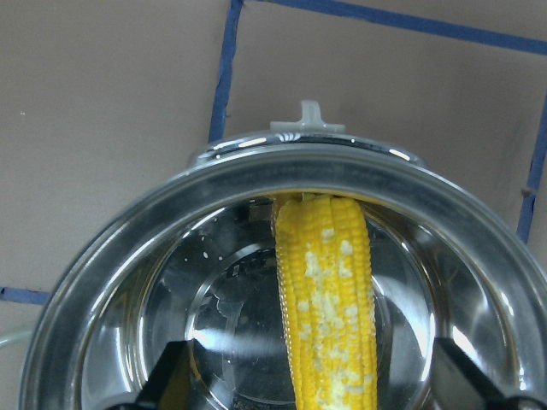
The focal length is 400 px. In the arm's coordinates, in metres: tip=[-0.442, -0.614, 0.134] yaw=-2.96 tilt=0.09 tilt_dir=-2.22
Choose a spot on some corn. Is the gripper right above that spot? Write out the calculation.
Corn: at (321, 237)
Spot straight below the gripper: (296, 316)
Gap right in the picture ≈ 0.013 m
Gap up in the picture ≈ 0.040 m
Picture right, in the arm's axes = (cos(yaw), sin(yaw)) = (cos(-2.96), sin(-2.96)) = (-0.984, -0.181)
Picture up, in the arm's axes = (-sin(yaw), cos(yaw)) = (0.181, -0.984)
Move = gap right * picture right + gap up * picture up = 0.013 * (-0.984, -0.181) + 0.040 * (0.181, -0.984) = (-0.006, -0.042) m
Target = tip + move = (-0.442, -0.614) + (-0.006, -0.042) = (-0.448, -0.656) m
Distance to move = sqrt((-0.006)^2 + (-0.042)^2) = 0.042 m
Lined up (within 0.02 m)? 0.042 >= 0.02, so no
